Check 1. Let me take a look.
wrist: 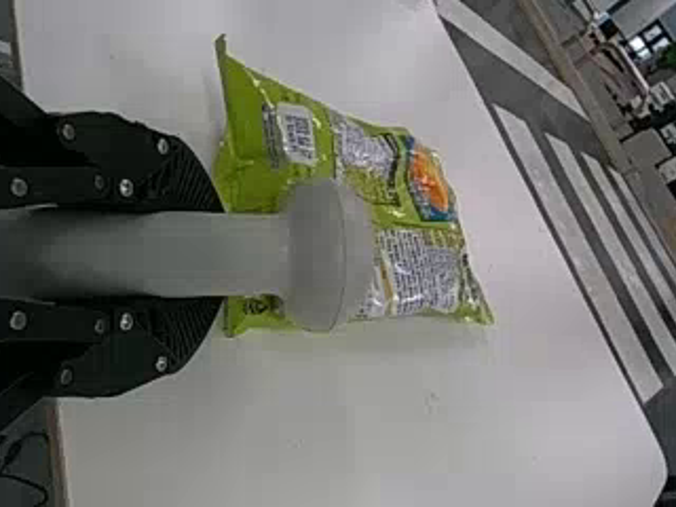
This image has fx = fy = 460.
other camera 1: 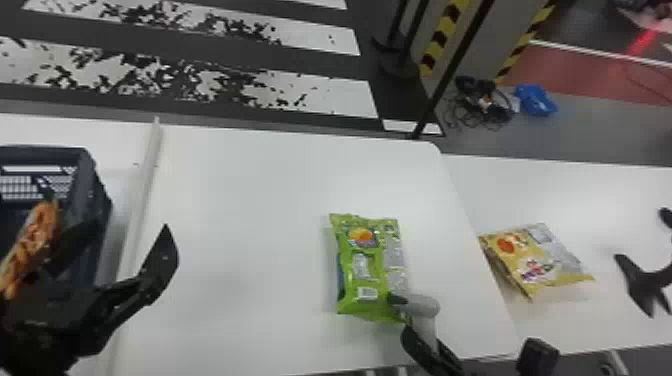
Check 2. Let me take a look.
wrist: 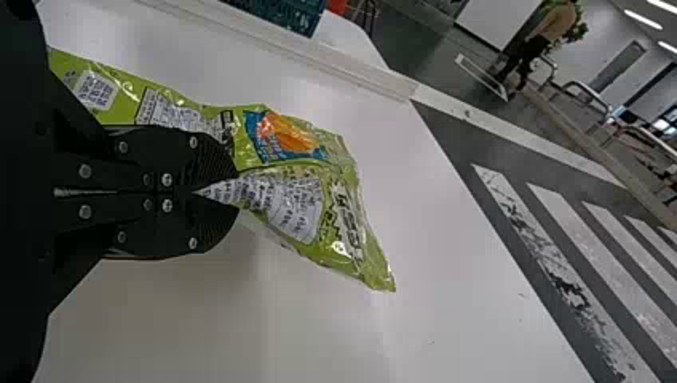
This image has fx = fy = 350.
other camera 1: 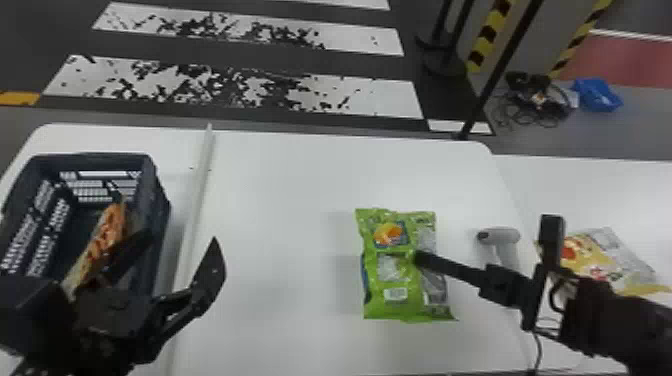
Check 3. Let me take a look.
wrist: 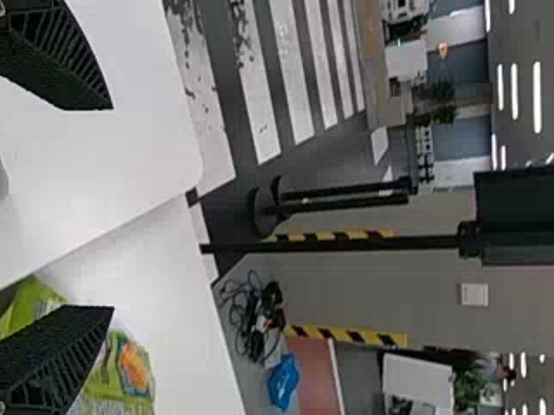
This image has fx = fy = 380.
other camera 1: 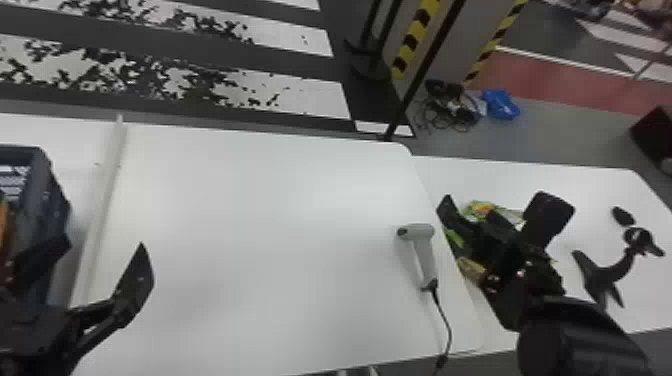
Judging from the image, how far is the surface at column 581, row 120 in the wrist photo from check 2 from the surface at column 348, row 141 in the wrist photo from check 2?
About 7.992 m
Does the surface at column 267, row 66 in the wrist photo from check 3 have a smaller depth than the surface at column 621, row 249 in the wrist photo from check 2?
Yep
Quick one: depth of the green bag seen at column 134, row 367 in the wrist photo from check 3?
About 0.451 m
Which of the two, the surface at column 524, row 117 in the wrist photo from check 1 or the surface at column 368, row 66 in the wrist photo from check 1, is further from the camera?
The surface at column 524, row 117 in the wrist photo from check 1
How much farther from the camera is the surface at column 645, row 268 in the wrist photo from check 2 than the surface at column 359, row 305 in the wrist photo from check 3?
0.722 m
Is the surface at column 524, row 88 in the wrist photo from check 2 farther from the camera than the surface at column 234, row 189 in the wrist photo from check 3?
Yep
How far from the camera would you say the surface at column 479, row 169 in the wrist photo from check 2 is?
About 2.820 m
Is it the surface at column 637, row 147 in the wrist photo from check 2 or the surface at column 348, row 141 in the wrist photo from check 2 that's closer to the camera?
The surface at column 348, row 141 in the wrist photo from check 2
